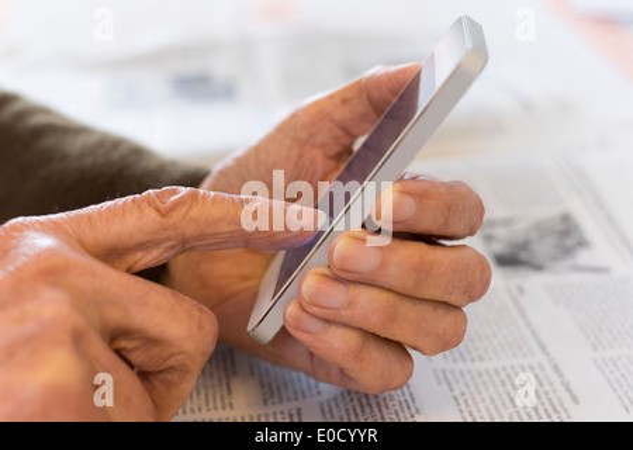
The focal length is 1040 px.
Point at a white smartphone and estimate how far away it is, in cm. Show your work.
Location: (377, 165)
Edges: (251, 333), (478, 24)
Apparent span = √((478 − 251)² + (333 − 24)²) = 383 px
Actual span ≈ 12.0 cm
Distance from the camera = focal length × actual span / apparent span = 1040 × 12.0 / 383 = 32.6 cm
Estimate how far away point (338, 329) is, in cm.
35.2
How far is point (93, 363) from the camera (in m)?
0.29
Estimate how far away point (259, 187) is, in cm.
42.3
